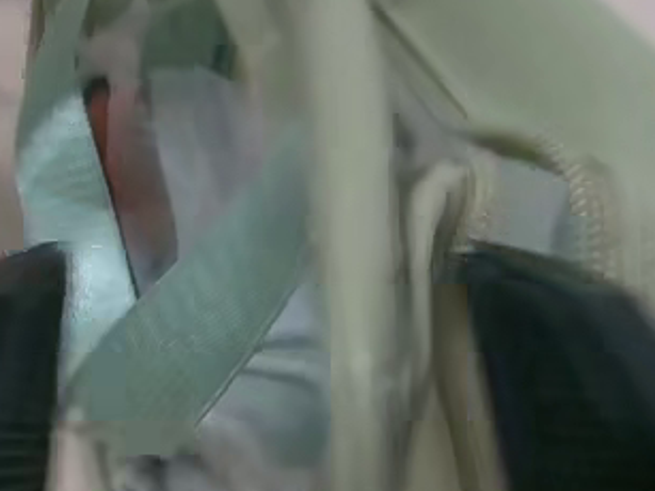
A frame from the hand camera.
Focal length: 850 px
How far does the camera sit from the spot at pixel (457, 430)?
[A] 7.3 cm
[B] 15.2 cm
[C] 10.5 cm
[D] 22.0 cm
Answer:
[C] 10.5 cm
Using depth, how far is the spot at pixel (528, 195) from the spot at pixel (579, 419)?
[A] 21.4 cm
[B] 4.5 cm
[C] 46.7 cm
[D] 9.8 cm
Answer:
[B] 4.5 cm
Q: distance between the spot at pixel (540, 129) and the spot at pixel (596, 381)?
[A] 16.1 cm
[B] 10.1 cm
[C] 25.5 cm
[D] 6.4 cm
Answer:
[D] 6.4 cm
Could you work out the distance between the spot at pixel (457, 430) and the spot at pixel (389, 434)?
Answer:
1.8 cm.
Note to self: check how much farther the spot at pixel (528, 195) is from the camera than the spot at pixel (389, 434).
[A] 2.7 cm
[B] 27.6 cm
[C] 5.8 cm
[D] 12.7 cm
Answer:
[A] 2.7 cm
